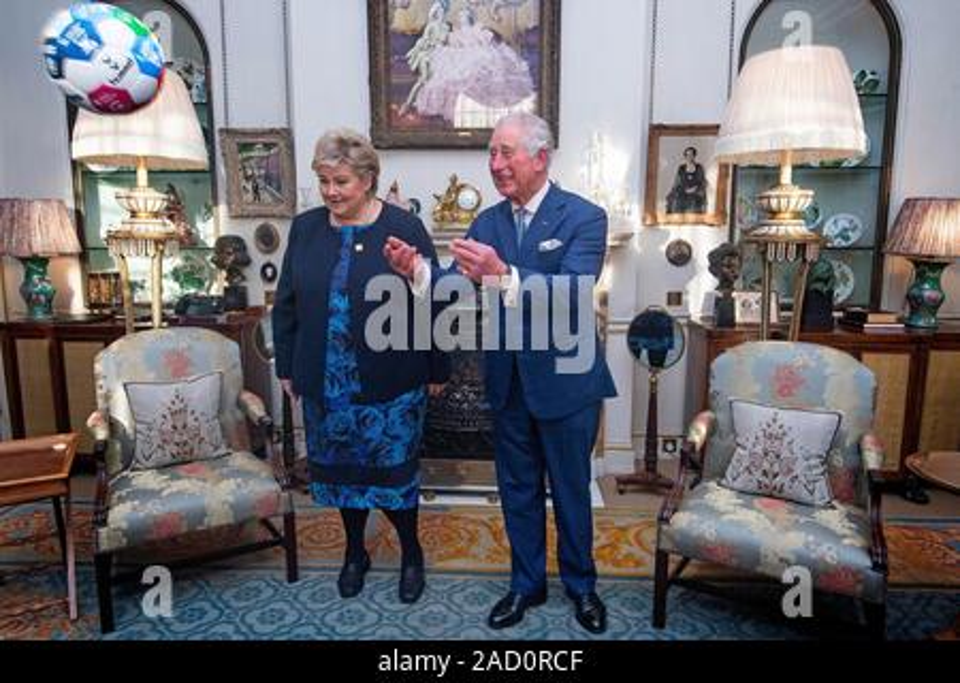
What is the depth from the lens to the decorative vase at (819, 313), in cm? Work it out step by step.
Edges: (816, 288), (816, 332)
Real span parallel to the image plane ~ 22.4 cm
Apparent span = 332 - 288 = 44 px
Focal length ~ 650 px
Depth = focal length * real span / apparent span = 650 * 22.4 / 44 = 330.9 cm
